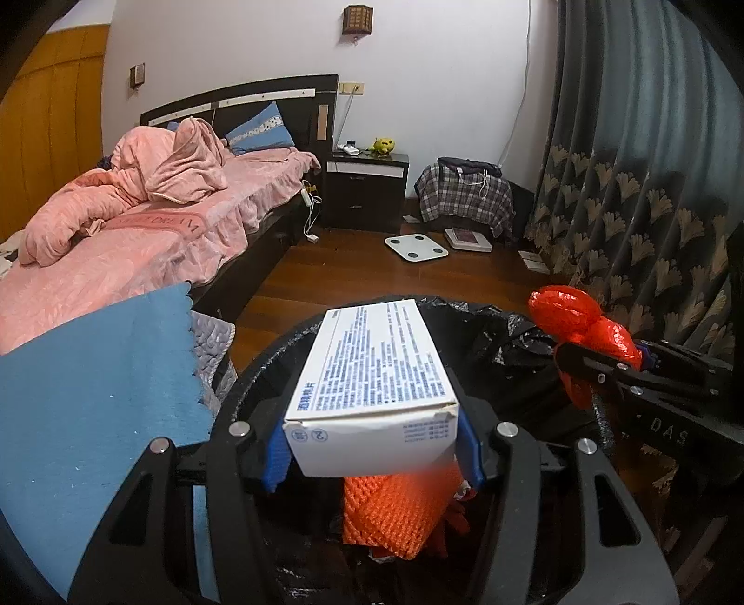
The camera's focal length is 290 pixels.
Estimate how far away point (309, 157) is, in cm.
160.9
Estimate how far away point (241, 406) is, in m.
0.201
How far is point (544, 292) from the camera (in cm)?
15.4
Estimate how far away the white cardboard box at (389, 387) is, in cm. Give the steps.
Actual size ≈ 5.4 cm
Edge pixels: (290, 399), (450, 381)
Size in the image = √((450 - 290)² + (399 - 381)²) = 161 px
Depth = focal length × actual size / size in the image = 290 × 5.4 / 161 = 9.7 cm
